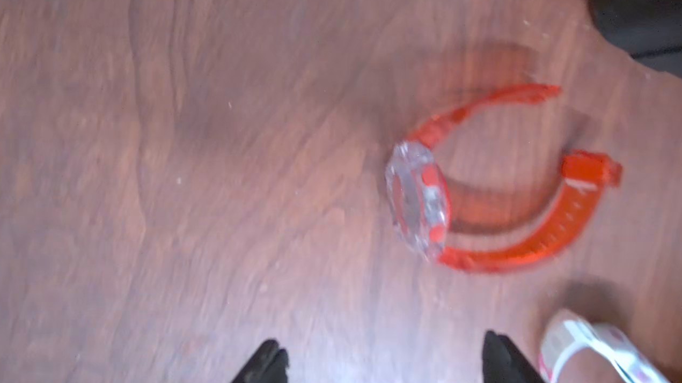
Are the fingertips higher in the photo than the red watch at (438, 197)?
No
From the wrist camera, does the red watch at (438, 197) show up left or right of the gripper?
Right
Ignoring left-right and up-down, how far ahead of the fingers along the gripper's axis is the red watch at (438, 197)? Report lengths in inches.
1.7 inches
